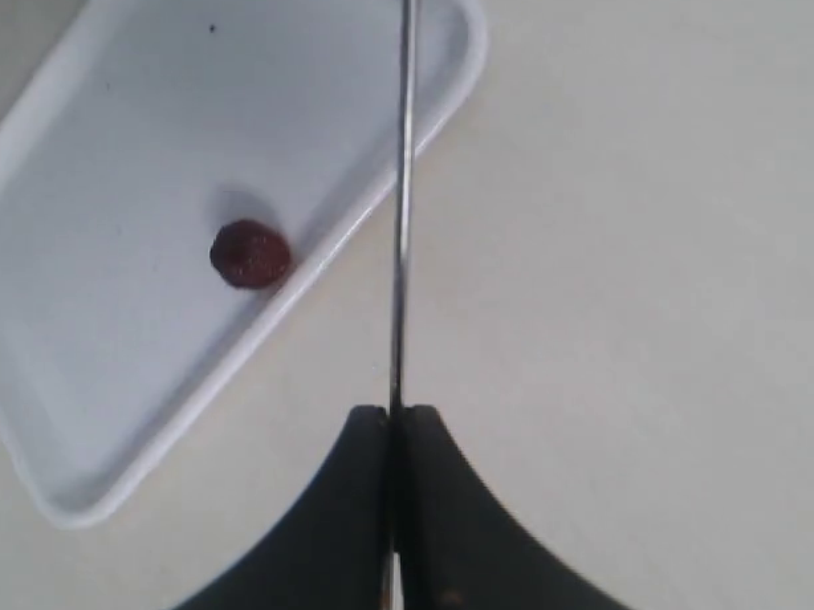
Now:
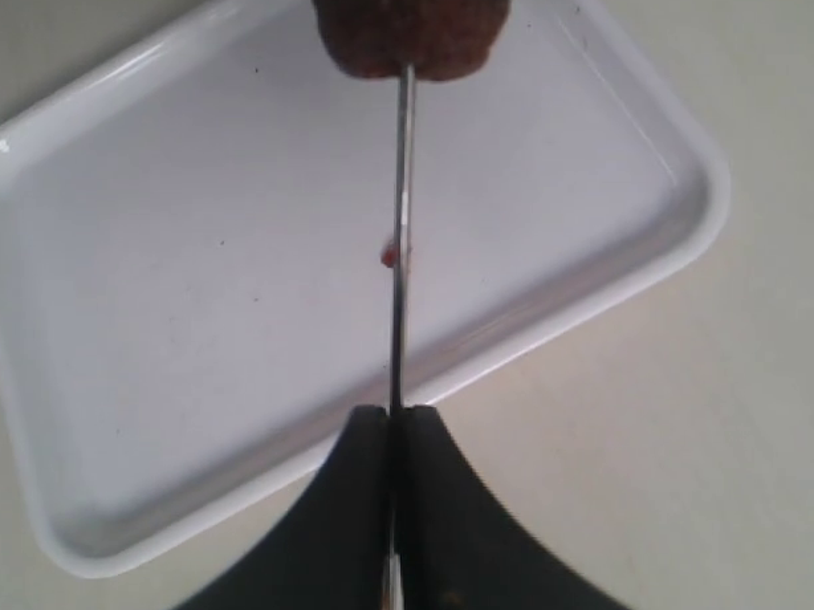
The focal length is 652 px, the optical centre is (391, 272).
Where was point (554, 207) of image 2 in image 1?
[357, 91]
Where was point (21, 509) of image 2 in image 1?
[30, 494]
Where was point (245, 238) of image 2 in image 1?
[135, 216]
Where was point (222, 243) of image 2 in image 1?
[119, 228]
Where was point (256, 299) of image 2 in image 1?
[154, 261]
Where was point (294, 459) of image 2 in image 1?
[207, 373]
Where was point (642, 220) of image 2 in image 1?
[427, 73]
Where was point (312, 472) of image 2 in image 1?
[228, 382]
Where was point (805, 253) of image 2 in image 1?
[563, 45]
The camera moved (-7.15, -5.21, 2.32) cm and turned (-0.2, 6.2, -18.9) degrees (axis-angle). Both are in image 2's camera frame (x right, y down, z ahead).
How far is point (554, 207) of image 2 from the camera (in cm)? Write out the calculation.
Match in image 1: (357, 91)
Lens distortion: small
Corrected for the turn = (357, 91) rotated by (0.2, -6.2, 18.9) degrees = (348, 75)
Shift in x = 348 - 554 = -206 px
Pixels from centre = 348 - 391 = -43 px
Depth = (focal length * move right - pixels from centre * move ahead) / shift = (652 * (-7.15) - (-43) * 2.32) / (-206) = (-4661.8 - (-99.76)) / (-206) = -4562.04 / (-206) = 22.1 cm
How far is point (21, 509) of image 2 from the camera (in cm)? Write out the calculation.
Match in image 1: (30, 494)
Lens distortion: small
Corrected for the turn = (30, 494) rotated by (0.2, -6.2, 18.9) degrees = (-125, 358)
Shift in y = 358 - 509 = -151 px
Pixels from centre = 358 - 272 = 86 px
Depth = (focal length * move down - pixels from centre * move ahead) / shift = (652 * (-5.21) - 86 * 2.32) / (-151) = (-3396.92 - 199.52) / (-151) = -3596.44 / (-151) = 23.8 cm
